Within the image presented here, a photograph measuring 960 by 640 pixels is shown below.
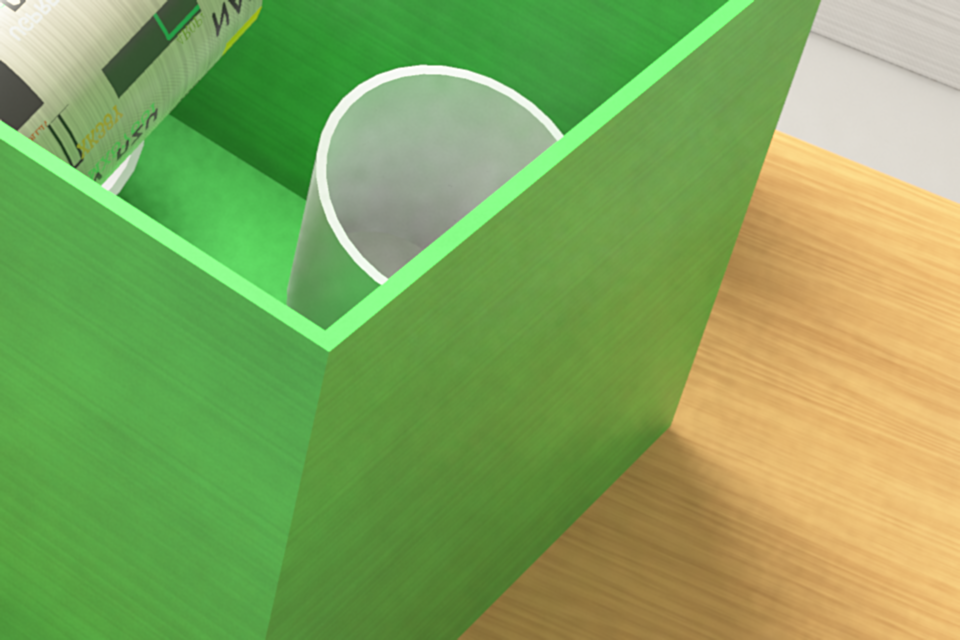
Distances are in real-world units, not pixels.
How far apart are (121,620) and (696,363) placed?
308 millimetres

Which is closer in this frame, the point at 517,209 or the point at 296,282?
the point at 517,209

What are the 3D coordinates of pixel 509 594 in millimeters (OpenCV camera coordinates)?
(10, 90, 884)

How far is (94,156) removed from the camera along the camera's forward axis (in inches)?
30.39

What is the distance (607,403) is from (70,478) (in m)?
0.21

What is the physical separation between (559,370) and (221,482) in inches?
5.96

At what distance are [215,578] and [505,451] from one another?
4.93 inches

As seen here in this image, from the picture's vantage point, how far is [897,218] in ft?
3.49

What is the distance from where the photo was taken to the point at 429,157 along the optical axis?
0.88 metres

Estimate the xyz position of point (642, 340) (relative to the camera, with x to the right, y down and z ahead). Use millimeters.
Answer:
(52, 7, 862)

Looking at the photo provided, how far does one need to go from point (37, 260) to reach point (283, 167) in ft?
1.06

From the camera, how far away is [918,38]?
2625 mm

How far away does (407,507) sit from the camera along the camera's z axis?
747mm

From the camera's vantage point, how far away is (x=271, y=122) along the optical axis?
988mm

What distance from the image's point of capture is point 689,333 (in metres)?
0.91

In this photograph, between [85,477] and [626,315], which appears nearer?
[85,477]

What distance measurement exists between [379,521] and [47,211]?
0.13 metres

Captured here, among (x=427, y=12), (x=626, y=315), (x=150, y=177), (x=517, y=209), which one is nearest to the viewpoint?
(x=517, y=209)

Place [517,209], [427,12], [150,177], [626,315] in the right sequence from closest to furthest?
[517,209] → [626,315] → [427,12] → [150,177]

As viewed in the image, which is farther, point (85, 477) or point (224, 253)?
point (224, 253)

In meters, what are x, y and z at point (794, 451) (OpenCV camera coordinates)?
(0.112, 0.047, 0.958)

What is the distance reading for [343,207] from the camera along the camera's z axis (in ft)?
2.92

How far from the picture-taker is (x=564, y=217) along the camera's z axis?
727mm
